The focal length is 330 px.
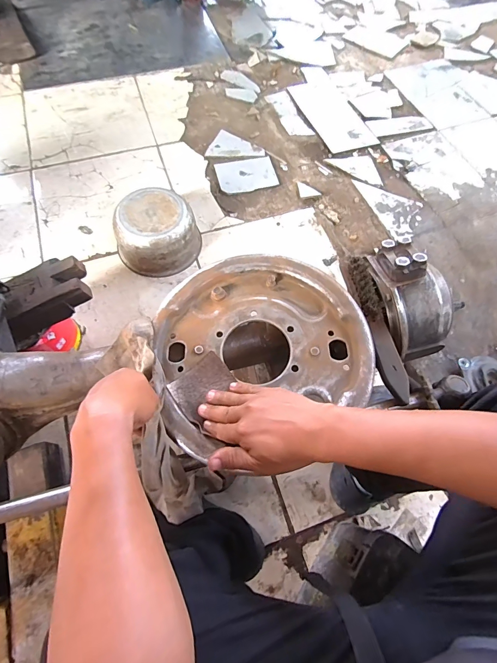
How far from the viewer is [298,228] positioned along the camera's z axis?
39.38 inches

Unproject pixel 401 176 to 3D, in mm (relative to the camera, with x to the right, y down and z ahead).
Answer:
(513, -518, 1107)

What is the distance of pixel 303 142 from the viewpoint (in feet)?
3.82

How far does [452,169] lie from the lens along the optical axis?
1118 mm

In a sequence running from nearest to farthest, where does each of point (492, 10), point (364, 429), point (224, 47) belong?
point (364, 429)
point (224, 47)
point (492, 10)

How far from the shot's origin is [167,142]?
1.11 m

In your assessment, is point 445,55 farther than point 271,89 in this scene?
Yes

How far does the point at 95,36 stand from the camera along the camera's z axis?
132.8 centimetres

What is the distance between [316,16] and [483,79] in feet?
2.52

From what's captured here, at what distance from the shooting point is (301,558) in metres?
0.66

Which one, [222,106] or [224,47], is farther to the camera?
[224,47]

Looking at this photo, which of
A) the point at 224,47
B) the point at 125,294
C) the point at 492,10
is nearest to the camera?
the point at 125,294

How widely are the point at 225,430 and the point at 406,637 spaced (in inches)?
10.25

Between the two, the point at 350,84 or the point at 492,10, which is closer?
the point at 350,84

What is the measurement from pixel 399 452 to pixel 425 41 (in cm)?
189.3

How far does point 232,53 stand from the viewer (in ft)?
4.36

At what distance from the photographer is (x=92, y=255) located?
0.93 metres

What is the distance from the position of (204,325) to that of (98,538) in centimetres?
28.2

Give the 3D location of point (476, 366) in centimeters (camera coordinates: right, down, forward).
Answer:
(53.5, 8.2, 77.7)

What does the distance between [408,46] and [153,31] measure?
1078 millimetres

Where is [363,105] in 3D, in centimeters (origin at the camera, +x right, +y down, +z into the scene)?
(42.9, -84.5, 123.9)

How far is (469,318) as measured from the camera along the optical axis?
886mm

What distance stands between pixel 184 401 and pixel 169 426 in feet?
0.12
